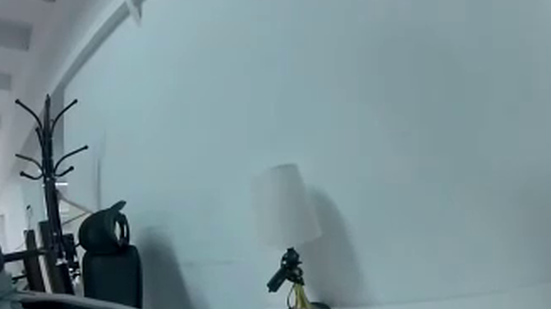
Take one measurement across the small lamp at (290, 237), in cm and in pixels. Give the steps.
Physical size ≈ 11.9 cm
Endpoints: (264, 242), (319, 233)
Size in the image = √((319 - 264)² + (242 - 233)²) = 56 px
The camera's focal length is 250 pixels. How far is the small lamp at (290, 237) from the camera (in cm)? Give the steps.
Distance from the camera = focal length · physical size / size in the image = 250 · 11.9 / 56 = 53.1 cm
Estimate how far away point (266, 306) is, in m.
0.737
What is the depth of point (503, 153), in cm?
48.6
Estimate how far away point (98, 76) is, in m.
1.208
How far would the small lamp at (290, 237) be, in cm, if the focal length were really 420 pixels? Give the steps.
Distance from the camera = focal length · physical size / size in the image = 420 · 11.9 / 56 = 89.2 cm
